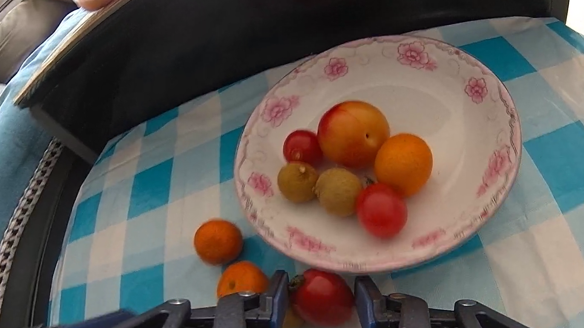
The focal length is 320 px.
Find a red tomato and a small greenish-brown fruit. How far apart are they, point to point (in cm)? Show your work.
Red tomato: pixel (382, 209), depth ≈ 15.9 cm
Small greenish-brown fruit: pixel (337, 188), depth ≈ 17.5 cm
Offset across the image ≈ 2.5 cm
Depth offset = 17.5 - 15.9 = 1.6 cm
Straight-line distance = sqrt(offset across the image^2 + depth offset^2) = sqrt(2.5^2 + 1.6^2) = 3.0 cm
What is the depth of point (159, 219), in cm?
25.5
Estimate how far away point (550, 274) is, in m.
0.138
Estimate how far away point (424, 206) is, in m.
0.176
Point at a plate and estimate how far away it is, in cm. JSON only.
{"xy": [432, 90], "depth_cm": 20.7}
